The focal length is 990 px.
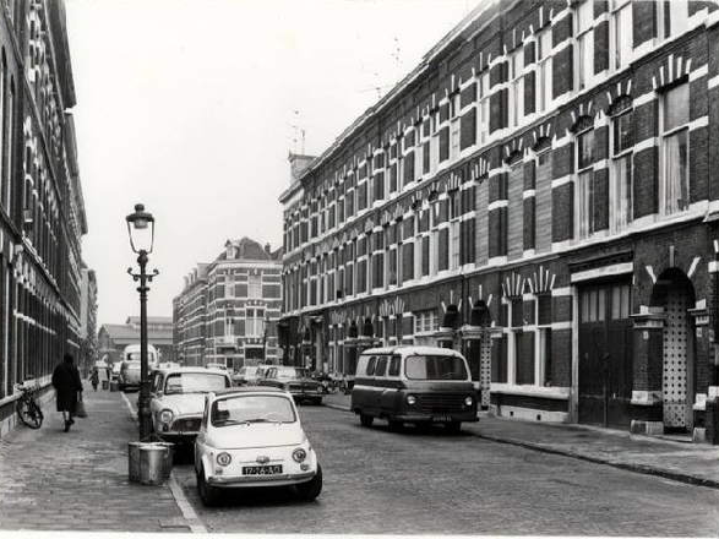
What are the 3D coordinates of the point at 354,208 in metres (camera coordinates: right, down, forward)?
(-0.24, -2.97, 48.47)

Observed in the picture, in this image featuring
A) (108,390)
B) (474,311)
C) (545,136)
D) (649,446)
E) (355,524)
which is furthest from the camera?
(108,390)

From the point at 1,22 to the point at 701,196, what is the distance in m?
14.7

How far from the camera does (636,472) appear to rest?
1613 cm

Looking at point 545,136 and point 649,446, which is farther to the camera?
point 545,136

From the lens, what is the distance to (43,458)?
17465mm

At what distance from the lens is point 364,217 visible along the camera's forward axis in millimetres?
46000

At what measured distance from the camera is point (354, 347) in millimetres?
47000

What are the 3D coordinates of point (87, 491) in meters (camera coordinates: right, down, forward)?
(-3.69, 3.01, 13.41)

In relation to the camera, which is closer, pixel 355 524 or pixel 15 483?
pixel 355 524

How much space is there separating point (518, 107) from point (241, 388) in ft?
58.5

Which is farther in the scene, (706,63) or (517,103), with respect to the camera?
(517,103)

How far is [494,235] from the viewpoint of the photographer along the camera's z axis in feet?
99.8

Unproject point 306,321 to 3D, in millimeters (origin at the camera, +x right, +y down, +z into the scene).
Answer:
(-3082, 3046, 57904)

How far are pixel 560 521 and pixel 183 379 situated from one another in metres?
10.5

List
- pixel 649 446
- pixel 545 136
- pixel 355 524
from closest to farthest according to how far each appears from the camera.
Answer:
pixel 355 524 < pixel 649 446 < pixel 545 136

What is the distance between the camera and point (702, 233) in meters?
19.7

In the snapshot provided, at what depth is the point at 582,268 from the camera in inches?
979

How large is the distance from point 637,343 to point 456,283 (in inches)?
473

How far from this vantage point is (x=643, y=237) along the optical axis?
21894 millimetres

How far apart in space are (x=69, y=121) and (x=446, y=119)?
24.1m

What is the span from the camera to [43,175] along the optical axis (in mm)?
33587

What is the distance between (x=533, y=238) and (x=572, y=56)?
16.9 feet
